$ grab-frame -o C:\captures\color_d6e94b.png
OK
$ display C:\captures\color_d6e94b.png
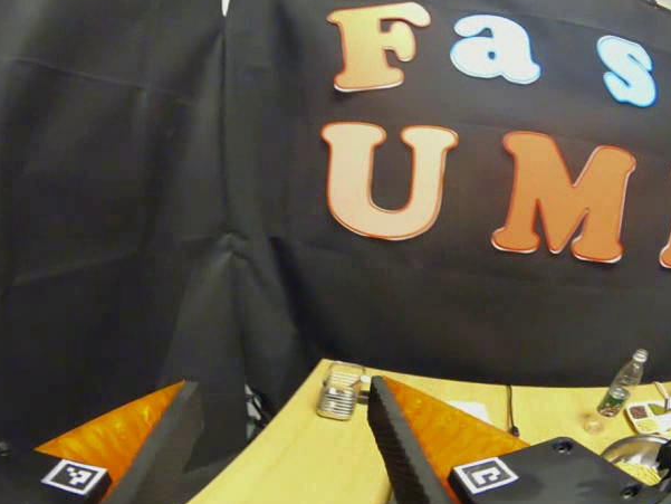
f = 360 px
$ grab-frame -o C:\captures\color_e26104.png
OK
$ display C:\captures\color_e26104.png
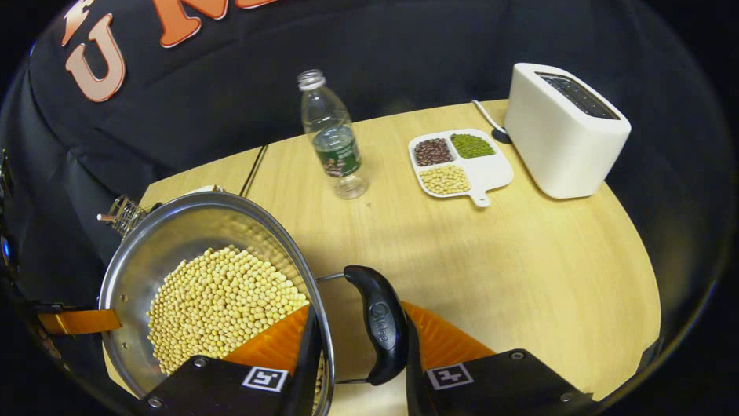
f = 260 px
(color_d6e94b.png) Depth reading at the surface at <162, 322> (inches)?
Roughly 27.0 inches
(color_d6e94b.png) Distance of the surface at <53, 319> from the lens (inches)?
Roughly 17.3 inches
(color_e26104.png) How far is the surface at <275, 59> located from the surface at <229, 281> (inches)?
Roughly 18.9 inches
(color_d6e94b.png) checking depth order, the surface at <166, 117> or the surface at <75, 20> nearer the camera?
The surface at <75, 20>
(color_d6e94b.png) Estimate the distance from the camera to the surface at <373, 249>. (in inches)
Roughly 33.3 inches
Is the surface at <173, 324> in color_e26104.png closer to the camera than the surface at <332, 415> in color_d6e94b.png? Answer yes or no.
Yes
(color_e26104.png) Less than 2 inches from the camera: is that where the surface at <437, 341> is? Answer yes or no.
No
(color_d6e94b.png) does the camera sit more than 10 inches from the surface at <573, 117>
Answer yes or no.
Yes
